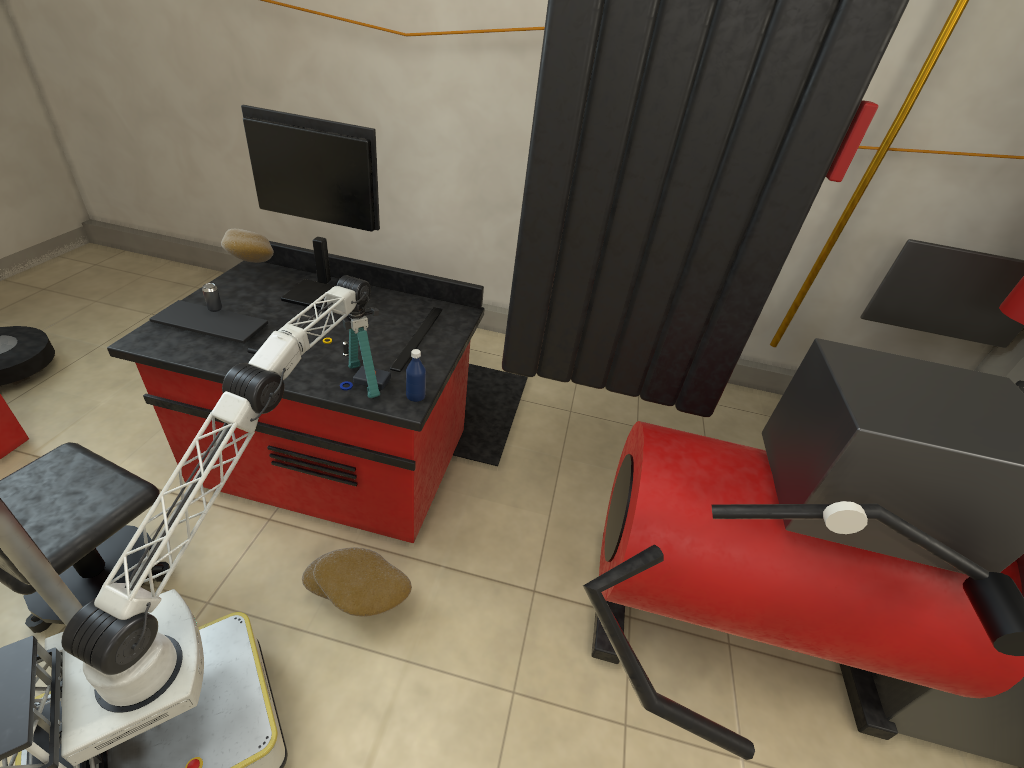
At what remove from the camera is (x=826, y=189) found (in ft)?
10.239

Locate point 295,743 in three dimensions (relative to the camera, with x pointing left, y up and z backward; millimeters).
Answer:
(776, -1289, -1846)

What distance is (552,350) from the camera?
2.235 m

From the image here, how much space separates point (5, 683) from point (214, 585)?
3.301 feet

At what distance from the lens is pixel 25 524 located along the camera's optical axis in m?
1.784

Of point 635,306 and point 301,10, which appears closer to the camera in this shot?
point 635,306

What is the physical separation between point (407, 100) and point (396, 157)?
376mm

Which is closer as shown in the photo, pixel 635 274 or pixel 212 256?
pixel 635 274

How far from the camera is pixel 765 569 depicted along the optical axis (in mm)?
1695

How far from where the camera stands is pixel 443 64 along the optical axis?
3.175 m

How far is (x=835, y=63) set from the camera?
4.740 ft

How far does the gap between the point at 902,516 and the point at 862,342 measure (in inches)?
101.85

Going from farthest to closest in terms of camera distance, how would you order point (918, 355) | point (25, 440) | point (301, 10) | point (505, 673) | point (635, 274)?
1. point (918, 355)
2. point (301, 10)
3. point (25, 440)
4. point (505, 673)
5. point (635, 274)

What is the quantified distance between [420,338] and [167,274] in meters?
3.135

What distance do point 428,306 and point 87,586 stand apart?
185.0cm

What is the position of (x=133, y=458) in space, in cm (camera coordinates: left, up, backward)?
(202.0, -39.8, -274.7)

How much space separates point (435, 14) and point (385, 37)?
0.353m

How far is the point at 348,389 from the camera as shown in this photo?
2.058 m

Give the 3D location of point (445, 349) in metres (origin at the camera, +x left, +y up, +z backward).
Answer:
(0.305, 0.158, -2.358)

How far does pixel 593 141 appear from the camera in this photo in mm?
1715

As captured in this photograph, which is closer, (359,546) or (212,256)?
(359,546)

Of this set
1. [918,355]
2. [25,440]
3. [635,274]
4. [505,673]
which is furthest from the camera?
[918,355]

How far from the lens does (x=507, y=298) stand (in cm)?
403.7
